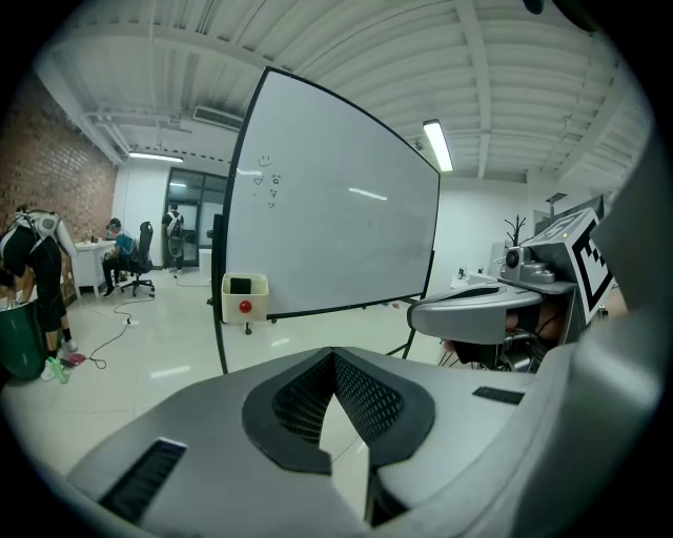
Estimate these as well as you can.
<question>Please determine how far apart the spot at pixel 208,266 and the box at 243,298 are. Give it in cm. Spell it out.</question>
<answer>three hundred fifty-three centimetres</answer>
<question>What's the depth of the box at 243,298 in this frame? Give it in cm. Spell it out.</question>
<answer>thirty-five centimetres</answer>
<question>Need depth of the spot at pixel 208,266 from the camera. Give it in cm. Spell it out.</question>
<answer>two hundred eighty-eight centimetres</answer>
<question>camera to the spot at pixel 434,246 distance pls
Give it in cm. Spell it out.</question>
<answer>two hundred ninety-four centimetres</answer>
